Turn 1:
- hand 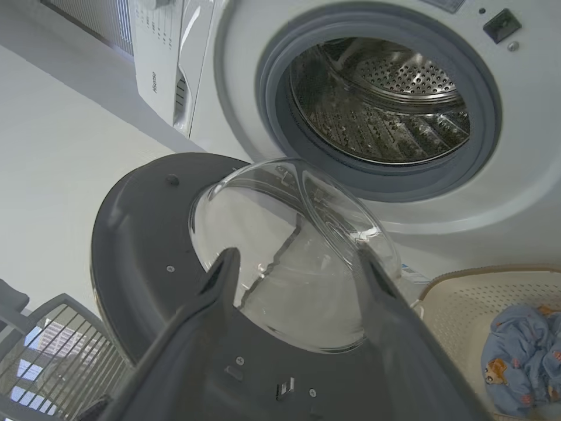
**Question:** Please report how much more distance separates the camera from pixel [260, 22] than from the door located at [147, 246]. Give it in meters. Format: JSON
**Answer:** {"answer_m": 0.058}

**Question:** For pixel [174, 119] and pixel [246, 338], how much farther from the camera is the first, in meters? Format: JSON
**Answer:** {"answer_m": 0.329}

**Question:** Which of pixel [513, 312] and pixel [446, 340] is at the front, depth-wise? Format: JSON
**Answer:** {"answer": "pixel [513, 312]"}

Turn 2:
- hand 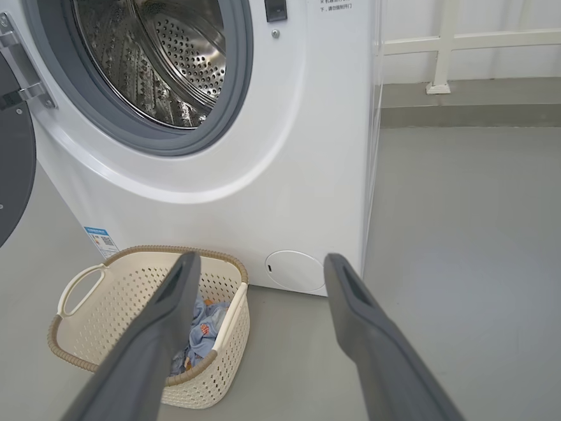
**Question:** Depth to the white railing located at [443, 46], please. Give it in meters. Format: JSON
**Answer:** {"answer_m": 0.953}

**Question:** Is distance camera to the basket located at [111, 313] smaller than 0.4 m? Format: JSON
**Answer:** {"answer": false}

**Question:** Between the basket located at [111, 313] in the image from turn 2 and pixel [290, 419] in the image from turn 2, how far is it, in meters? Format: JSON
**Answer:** {"answer_m": 0.342}

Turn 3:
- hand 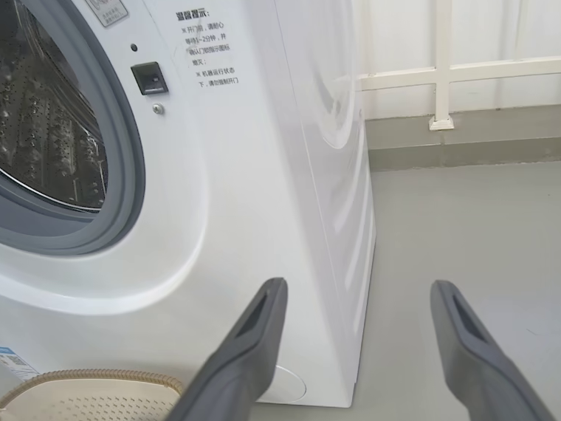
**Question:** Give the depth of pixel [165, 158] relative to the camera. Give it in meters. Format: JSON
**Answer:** {"answer_m": 0.321}

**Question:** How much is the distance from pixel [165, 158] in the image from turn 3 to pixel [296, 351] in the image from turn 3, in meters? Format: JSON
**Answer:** {"answer_m": 0.240}

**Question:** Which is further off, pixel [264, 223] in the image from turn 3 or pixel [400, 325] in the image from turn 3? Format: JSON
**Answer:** {"answer": "pixel [400, 325] in the image from turn 3"}

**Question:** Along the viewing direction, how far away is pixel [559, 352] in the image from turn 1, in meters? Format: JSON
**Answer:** {"answer_m": 0.344}

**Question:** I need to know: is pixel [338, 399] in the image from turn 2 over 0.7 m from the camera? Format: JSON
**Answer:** {"answer": false}

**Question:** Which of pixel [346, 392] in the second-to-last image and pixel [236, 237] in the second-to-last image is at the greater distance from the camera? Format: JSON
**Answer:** {"answer": "pixel [236, 237] in the second-to-last image"}

